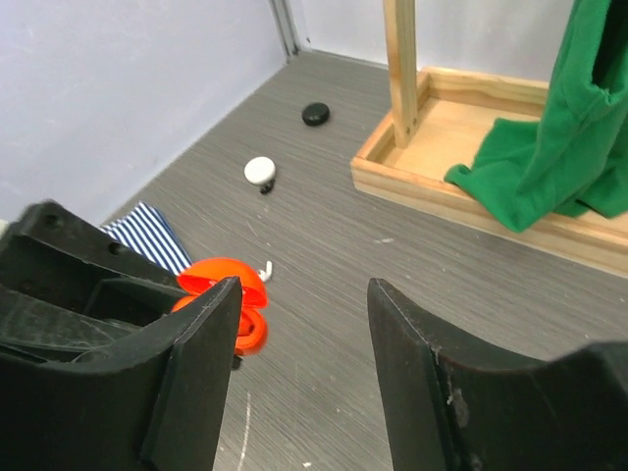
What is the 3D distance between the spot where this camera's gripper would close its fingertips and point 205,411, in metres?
0.060

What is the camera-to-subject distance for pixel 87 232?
0.660 ft

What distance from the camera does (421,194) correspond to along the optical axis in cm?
48.4

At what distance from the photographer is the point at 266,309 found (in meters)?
0.480

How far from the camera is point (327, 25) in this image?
77.5cm

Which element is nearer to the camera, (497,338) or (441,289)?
(497,338)

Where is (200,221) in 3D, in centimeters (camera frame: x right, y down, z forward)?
(-16.7, -2.9, 59.7)

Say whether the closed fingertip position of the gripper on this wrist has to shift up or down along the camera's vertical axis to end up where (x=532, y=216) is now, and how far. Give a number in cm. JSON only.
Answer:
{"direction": "up", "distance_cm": 4.0}

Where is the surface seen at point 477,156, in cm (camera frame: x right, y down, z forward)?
(22.7, -11.2, 51.6)

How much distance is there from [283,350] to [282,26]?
27.26 inches

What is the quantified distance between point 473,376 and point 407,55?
492mm

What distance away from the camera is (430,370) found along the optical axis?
7.5 centimetres

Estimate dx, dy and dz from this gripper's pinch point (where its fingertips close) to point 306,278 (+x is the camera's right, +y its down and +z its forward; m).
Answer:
(0.000, 0.031, 0.343)

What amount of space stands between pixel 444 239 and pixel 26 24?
62.3 centimetres

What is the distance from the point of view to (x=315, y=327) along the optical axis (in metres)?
0.452

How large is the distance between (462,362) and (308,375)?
37.9 centimetres

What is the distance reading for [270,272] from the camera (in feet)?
1.669

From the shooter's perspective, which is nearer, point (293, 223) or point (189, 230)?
point (293, 223)

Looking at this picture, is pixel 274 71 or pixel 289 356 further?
pixel 274 71

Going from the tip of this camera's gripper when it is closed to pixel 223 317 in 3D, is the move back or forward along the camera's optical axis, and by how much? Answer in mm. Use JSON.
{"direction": "back", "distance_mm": 26}

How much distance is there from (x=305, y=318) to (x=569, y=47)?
35.1cm

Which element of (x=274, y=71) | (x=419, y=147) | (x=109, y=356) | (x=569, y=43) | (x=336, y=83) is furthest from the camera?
(x=274, y=71)

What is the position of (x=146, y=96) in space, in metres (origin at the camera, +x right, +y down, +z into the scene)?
(-0.286, -0.253, 0.676)

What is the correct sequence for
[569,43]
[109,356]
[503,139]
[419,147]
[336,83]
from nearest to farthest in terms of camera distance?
[109,356], [569,43], [503,139], [419,147], [336,83]

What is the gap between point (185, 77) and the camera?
714mm

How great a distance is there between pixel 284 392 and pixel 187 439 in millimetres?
348

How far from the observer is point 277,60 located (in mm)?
856
